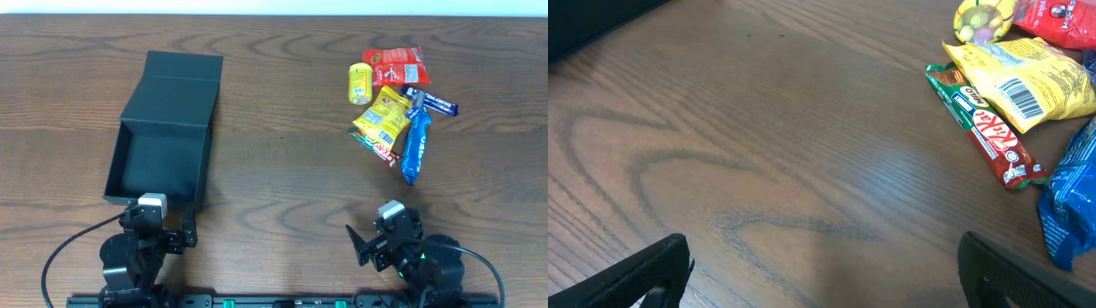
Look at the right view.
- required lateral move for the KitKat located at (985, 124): Right.
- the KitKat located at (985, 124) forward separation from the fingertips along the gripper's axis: 14 cm.
